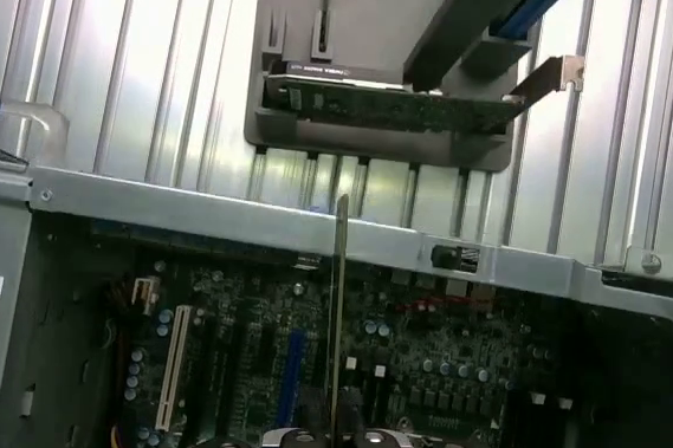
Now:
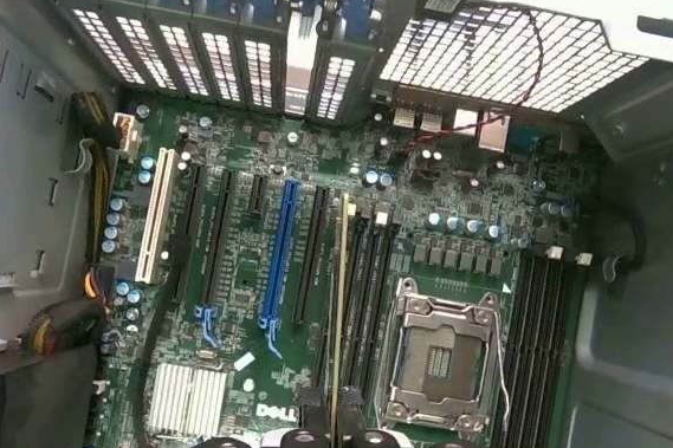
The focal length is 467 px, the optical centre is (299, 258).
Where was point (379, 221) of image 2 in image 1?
[377, 374]
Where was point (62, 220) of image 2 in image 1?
[90, 388]
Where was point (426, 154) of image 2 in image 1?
[421, 307]
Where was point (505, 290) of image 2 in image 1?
[493, 426]
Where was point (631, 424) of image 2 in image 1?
out of view
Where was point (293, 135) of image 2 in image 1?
[299, 286]
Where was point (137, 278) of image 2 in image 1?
[157, 426]
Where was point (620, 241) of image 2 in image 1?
[598, 389]
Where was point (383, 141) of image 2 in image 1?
[382, 295]
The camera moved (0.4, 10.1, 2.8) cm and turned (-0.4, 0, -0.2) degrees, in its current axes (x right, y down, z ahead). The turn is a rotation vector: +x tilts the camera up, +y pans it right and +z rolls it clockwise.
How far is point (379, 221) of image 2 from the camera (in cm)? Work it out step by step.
Match in image 1: (377, 374)
Lens distortion: small
Without the rotation = (377, 374) rotated by (0.4, 0, 0.2) degrees = (376, 371)
Shift in y = 371 - 221 = 150 px
Pixels from centre = 371 - 258 = 113 px
Depth = (focal length × move down - pixels from centre × move ahead) / shift = (467 × 10.1 - 113 × 2.8) / 150 = (4716.7 - 316.4) / 150 = 4400.3 / 150 = 29.3 cm
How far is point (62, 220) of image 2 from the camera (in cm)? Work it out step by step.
Match in image 1: (90, 388)
Lens distortion: small
Without the rotation = (90, 388) rotated by (0.4, 0, 0.2) degrees = (90, 384)
Shift in y = 384 - 220 = 164 px
Pixels from centre = 384 - 258 = 126 px
Depth = (focal length × move down - pixels from centre × move ahead) / shift = (467 × 10.1 - 126 × 2.8) / 164 = (4716.7 - 352.8) / 164 = 4363.9 / 164 = 26.6 cm
